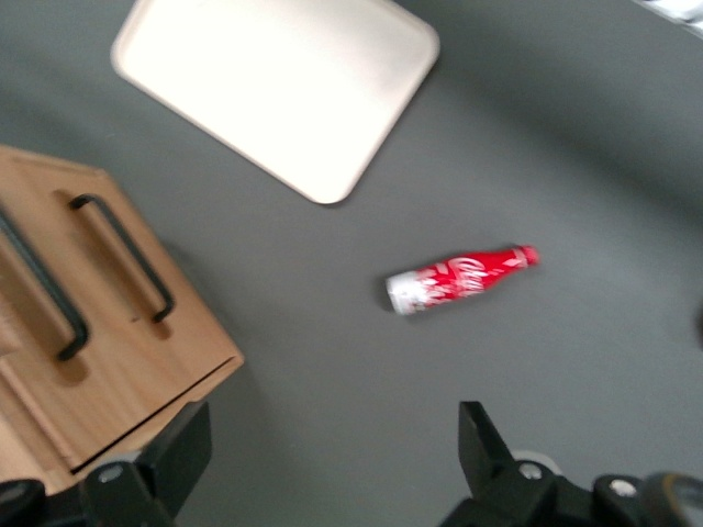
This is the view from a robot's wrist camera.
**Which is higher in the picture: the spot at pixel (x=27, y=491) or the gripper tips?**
The gripper tips.

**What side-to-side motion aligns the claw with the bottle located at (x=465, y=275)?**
Right: 0.147 metres.

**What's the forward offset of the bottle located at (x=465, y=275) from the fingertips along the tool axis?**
0.390 metres.

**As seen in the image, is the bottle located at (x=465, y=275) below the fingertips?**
No.

